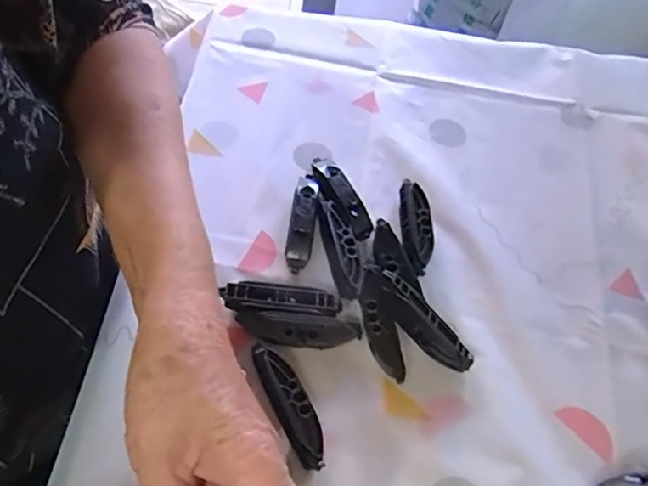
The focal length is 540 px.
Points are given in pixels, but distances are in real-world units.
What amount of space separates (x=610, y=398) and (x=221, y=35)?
0.436 meters

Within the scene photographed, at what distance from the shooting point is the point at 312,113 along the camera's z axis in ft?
1.548

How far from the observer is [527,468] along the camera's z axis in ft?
1.115

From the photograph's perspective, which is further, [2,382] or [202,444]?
[2,382]

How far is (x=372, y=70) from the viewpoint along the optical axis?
0.505m

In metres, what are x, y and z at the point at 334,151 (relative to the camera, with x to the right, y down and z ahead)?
(0.008, -0.076, 0.451)

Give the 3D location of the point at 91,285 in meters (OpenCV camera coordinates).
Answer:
(-0.161, 0.029, 0.362)

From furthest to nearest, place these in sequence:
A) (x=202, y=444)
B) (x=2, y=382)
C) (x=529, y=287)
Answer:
(x=529, y=287) > (x=2, y=382) > (x=202, y=444)

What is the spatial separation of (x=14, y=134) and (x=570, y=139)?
433mm

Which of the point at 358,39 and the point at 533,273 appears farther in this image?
the point at 358,39

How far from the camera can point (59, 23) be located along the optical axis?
28.2cm

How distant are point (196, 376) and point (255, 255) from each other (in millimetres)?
171

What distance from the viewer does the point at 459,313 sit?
388 millimetres

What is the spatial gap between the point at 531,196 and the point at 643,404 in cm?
17.0

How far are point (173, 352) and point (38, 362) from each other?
15.0cm

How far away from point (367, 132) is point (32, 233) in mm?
280

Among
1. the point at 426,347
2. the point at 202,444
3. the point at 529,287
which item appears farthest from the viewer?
the point at 529,287

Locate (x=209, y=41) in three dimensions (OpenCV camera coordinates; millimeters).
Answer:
(-108, -189, 500)

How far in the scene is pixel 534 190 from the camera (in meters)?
0.456

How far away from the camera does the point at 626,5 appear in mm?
831

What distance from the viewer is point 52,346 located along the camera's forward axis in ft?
1.098

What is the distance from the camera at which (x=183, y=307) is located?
0.245 m

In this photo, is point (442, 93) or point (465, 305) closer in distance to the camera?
point (465, 305)
